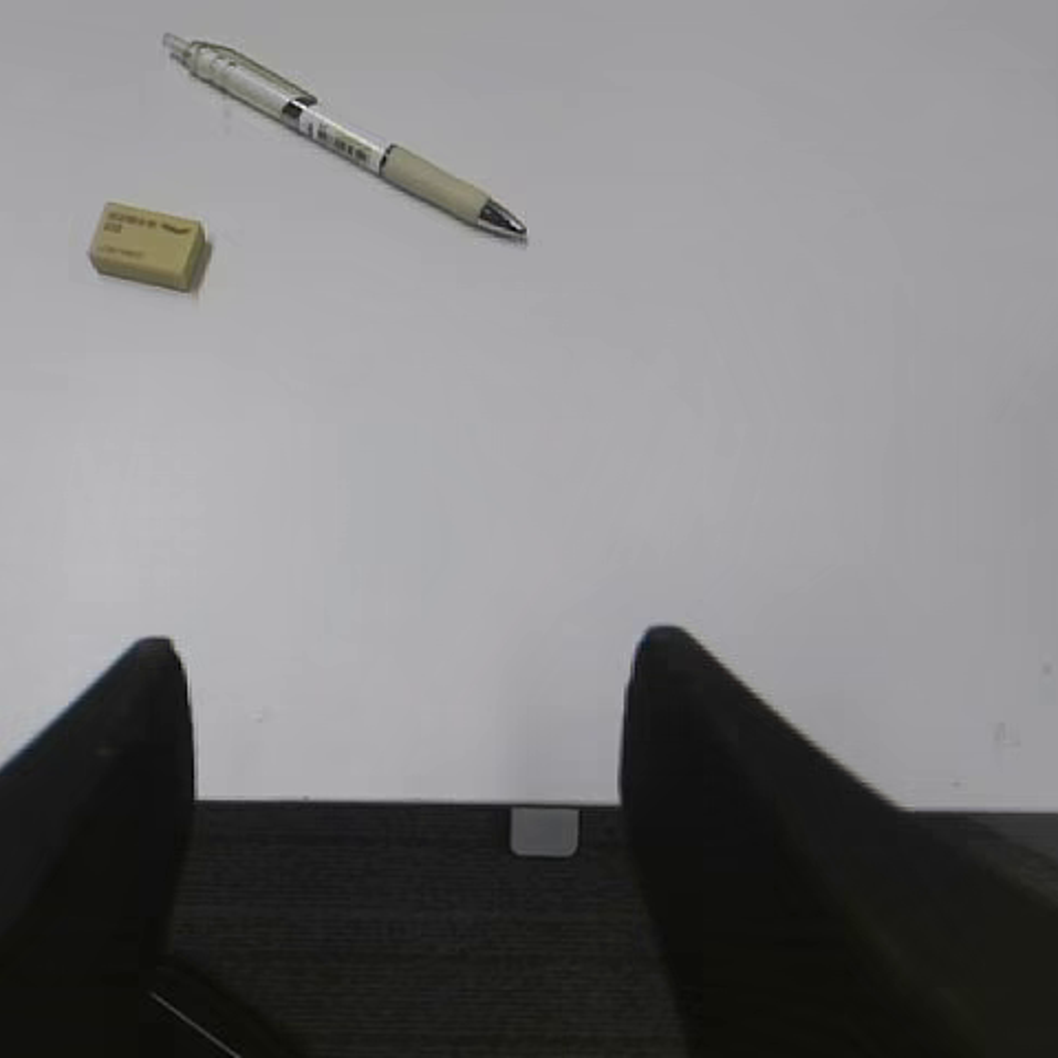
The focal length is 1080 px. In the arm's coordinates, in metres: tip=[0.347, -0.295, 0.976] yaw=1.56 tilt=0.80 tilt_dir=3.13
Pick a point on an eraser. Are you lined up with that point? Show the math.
Eraser: pixel (139, 243)
Going straight down, the gripper lands at: (398, 887)
Offset right in the picture: about -0.083 m
Offset up in the picture: about 0.182 m
Picture right, in the arm's axes = (cos(yaw), sin(yaw)) = (cos(1.56), sin(1.56)) = (0.011, 1.000)
Picture up, in the arm's axes = (-sin(yaw), cos(yaw)) = (-1.000, 0.011)
Move = offset right * picture right + offset up * picture up = -0.083 * (0.011, 1.000) + 0.182 * (-1.000, 0.011) = (-0.183, -0.081) m
Goal = tip + move = (0.347, -0.295) + (-0.183, -0.081) = (0.164, -0.376) m
Length of the move = sqrt((-0.183)^2 + (-0.081)^2) = 0.200 m
Lined up (within 0.02 m)? 0.200 >= 0.02, so no
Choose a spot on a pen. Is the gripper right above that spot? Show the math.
Pen: pixel (217, 65)
Going straight down, the gripper lands at: (398, 887)
Offset right in the picture: about -0.062 m
Offset up in the picture: about 0.256 m
Picture right, in the arm's axes = (cos(yaw), sin(yaw)) = (cos(1.56), sin(1.56)) = (0.011, 1.000)
Picture up, in the arm's axes = (-sin(yaw), cos(yaw)) = (-1.000, 0.011)
Move = offset right * picture right + offset up * picture up = -0.062 * (0.011, 1.000) + 0.256 * (-1.000, 0.011) = (-0.257, -0.059) m
Goal = tip + move = (0.347, -0.295) + (-0.257, -0.059) = (0.090, -0.354) m
Length of the move = sqrt((-0.257)^2 + (-0.059)^2) = 0.264 m
Lined up (within 0.02 m)? 0.264 >= 0.02, so no
